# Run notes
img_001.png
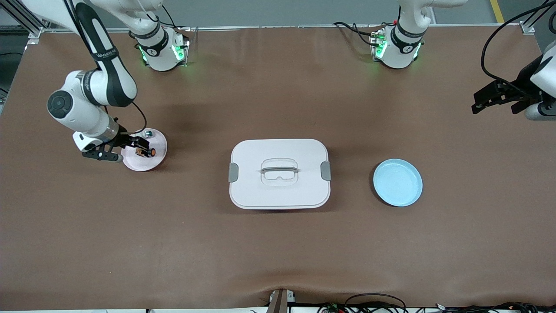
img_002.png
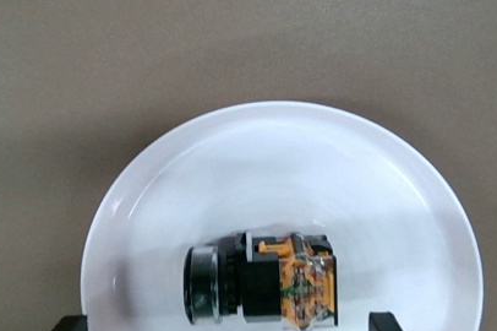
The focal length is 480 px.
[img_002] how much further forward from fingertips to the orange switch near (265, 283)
4.3 centimetres.
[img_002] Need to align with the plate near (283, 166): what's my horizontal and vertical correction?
Right by 2.2 centimetres, up by 4.5 centimetres.
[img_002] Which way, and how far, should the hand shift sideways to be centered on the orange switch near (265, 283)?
Right by 1.4 centimetres.
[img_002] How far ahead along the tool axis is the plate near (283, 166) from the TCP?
6.3 centimetres.
